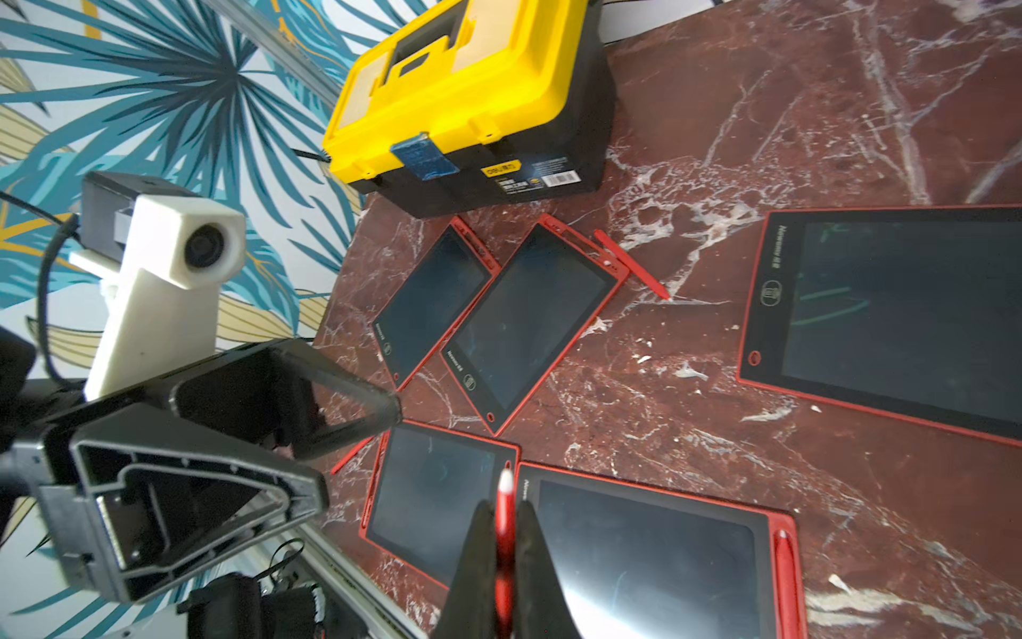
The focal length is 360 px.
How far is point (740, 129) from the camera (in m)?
0.351
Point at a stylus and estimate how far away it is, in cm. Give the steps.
Position in the image: (608, 243)
Edge pixels: (595, 231), (670, 299)
Span in pixels = √((670 - 595)² + (299 - 231)²) = 101 px
Physical span ≈ 10.9 cm
Distance from the camera = focal length · physical span / span in pixels = 360 · 10.9 / 101 = 38.9 cm
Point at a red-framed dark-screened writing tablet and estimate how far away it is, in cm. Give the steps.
Position in the image: (438, 469)
Edge pixels: (391, 554), (459, 432)
Span in pixels = √((459 - 391)² + (554 - 432)²) = 140 px
Physical span ≈ 15.9 cm
Distance from the camera = focal length · physical span / span in pixels = 360 · 15.9 / 140 = 40.9 cm
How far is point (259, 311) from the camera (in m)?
0.666
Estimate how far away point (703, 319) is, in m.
0.317
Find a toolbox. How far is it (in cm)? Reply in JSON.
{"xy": [474, 118], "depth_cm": 34.1}
